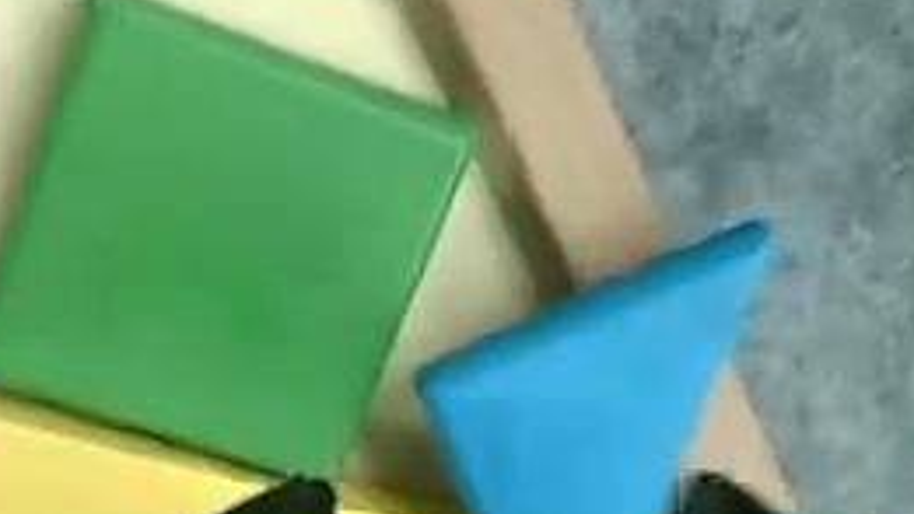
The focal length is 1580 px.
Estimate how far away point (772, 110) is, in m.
0.152
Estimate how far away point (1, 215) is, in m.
0.141
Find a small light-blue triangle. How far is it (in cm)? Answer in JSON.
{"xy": [565, 414], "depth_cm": 13.7}
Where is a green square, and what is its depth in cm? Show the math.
Location: (232, 211)
Edges: (152, 430), (286, 58)
Size in pixels = √((286 − 152)² + (430 − 58)²) = 395 px
True size ≈ 3.5 cm
Distance = focal length × true size ÷ size in pixels = 1580 × 3.5 ÷ 395 = 14.0 cm
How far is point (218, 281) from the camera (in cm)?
13.6
